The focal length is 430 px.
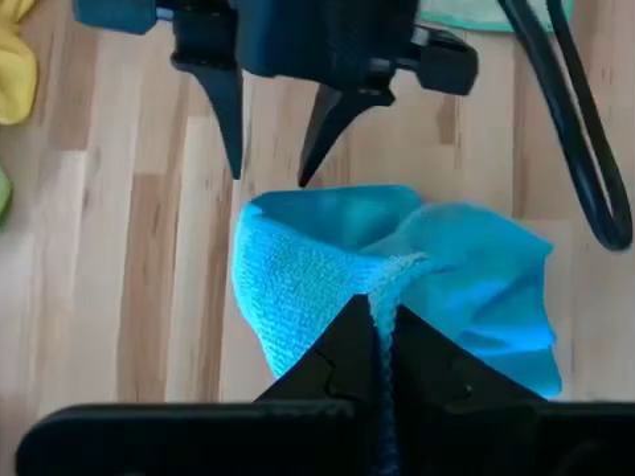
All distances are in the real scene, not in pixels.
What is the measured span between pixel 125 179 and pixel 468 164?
0.929 ft

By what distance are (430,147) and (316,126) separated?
146 mm

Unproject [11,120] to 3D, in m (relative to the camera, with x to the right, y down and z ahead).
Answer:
(-0.262, -0.101, 0.379)

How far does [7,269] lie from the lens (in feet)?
1.24

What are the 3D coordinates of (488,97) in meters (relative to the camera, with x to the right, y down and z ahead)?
(0.135, -0.111, 0.331)

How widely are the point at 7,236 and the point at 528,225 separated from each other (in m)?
0.43

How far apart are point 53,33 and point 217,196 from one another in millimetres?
217

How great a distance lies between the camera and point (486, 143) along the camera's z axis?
0.33 m

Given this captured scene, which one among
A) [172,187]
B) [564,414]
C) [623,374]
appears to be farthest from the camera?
[172,187]

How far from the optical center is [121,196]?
368mm

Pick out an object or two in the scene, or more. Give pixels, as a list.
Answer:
- blue towel (384, 280)

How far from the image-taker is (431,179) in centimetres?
33.1

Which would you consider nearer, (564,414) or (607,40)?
(564,414)

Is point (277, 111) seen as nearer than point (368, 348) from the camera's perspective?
No

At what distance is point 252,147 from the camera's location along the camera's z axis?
1.165 feet

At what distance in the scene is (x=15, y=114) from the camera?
38.1cm

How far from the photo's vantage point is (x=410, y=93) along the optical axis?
340mm

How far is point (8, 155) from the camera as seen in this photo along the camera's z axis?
38.7cm
